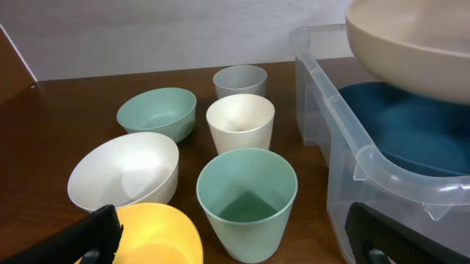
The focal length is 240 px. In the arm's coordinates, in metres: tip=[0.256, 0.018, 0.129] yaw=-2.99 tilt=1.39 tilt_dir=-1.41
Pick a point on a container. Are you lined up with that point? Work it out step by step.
Container: at (423, 200)
Spot straight below the gripper: below the picture
Gap right in the picture ≈ 0.085 m
Gap up in the picture ≈ 0.011 m
Picture right, in the arm's axes = (cos(yaw), sin(yaw)) = (cos(-2.99), sin(-2.99)) = (-0.989, -0.151)
Picture up, in the arm's axes = (-sin(yaw), cos(yaw)) = (0.151, -0.989)
Move = gap right × picture right + gap up × picture up = 0.085 × (-0.989, -0.151) + 0.011 × (0.151, -0.989) = (-0.082, -0.024) m
New position = tip + move = (0.256, 0.018) + (-0.082, -0.024) = (0.174, -0.006) m
Distance to move = √((-0.082)² + (-0.024)²) = 0.085 m
Lined up (within 0.02 m)? 0.085 ≥ 0.02, so no
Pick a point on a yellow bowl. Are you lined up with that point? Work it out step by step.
Yellow bowl: at (160, 240)
Spot straight below the gripper: below the picture
Gap right in the picture ≈ -0.085 m
Gap up in the picture ≈ 0.067 m
Picture right, in the arm's axes = (cos(yaw), sin(yaw)) = (cos(-2.99), sin(-2.99)) = (-0.989, -0.151)
Picture up, in the arm's axes = (-sin(yaw), cos(yaw)) = (0.151, -0.989)
Move = gap right × picture right + gap up × picture up = -0.085 × (-0.989, -0.151) + 0.067 × (0.151, -0.989) = (0.094, -0.053) m
New position = tip + move = (0.256, 0.018) + (0.094, -0.053) = (0.350, -0.035) m
Distance to move = √(0.094² + (-0.053)²) = 0.108 m
Lined up (within 0.02 m)? 0.108 ≥ 0.02, so no
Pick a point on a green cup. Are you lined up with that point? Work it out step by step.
Green cup: at (247, 180)
Spot straight below the gripper: below the picture
Gap right in the picture ≈ 0.003 m
Gap up in the picture ≈ 0.102 m
Picture right, in the arm's axes = (cos(yaw), sin(yaw)) = (cos(-2.99), sin(-2.99)) = (-0.989, -0.151)
Picture up, in the arm's axes = (-sin(yaw), cos(yaw)) = (0.151, -0.989)
Move = gap right × picture right + gap up × picture up = 0.003 × (-0.989, -0.151) + 0.102 × (0.151, -0.989) = (0.012, -0.101) m
New position = tip + move = (0.256, 0.018) + (0.012, -0.101) = (0.268, -0.083) m
Distance to move = √(0.012² + (-0.101)²) = 0.102 m
Lined up (within 0.02 m)? 0.102 ≥ 0.02, so no
